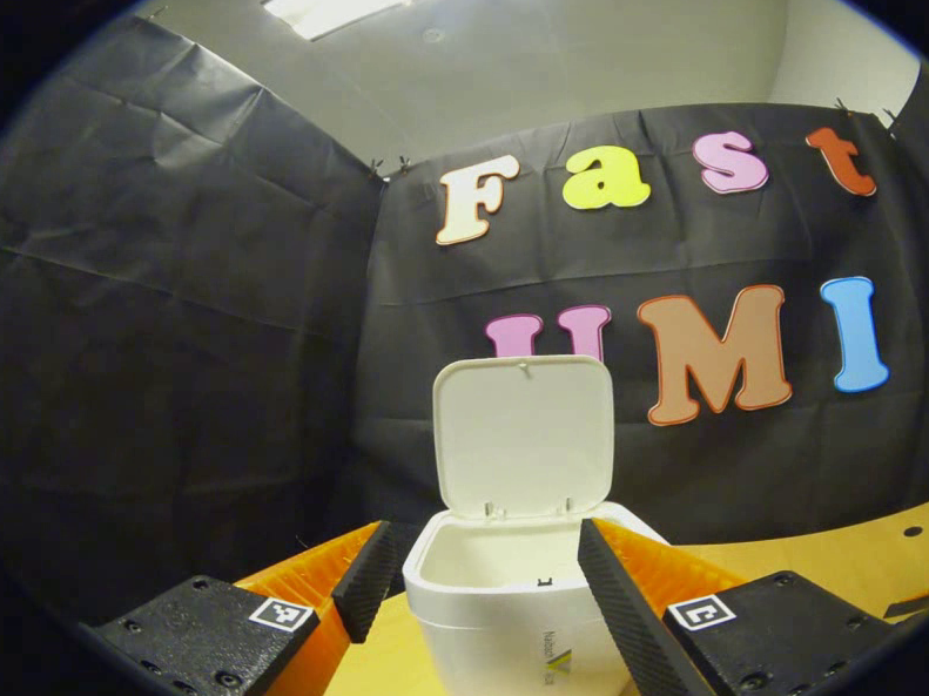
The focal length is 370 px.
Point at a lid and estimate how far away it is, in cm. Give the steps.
Position in the image: (525, 404)
Edges: (435, 439), (613, 434)
Apparent span = sqrt((613 - 435)^2 + (439 - 434)^2) = 178 px
Physical span ≈ 18.2 cm
Distance = focal length * physical span / apparent span = 370 * 18.2 / 178 = 37.8 cm
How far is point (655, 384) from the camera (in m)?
0.722
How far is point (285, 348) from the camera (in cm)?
74.5
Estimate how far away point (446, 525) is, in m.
0.344
